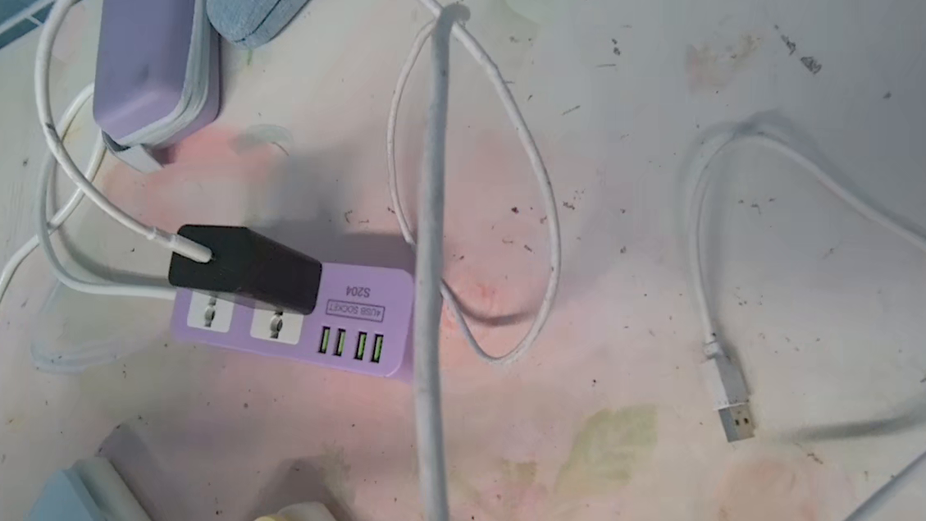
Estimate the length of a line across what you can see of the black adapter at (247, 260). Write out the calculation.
True size ≈ 2.8 cm
Endpoints: (240, 297), (254, 232)
Size in pixels = √((254 − 240)² + (297 − 232)²) = 66 px
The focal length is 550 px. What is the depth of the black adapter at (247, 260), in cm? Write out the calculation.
Depth = focal length × true size ÷ size in pixels = 550 × 2.8 ÷ 66 = 23.3 cm
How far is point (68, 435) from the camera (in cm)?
40.3
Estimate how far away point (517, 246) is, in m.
0.274
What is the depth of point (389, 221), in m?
0.309
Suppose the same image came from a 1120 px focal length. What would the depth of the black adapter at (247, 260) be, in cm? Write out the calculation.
Depth = focal length × true size ÷ size in pixels = 1120 × 2.8 ÷ 66 = 47.5 cm
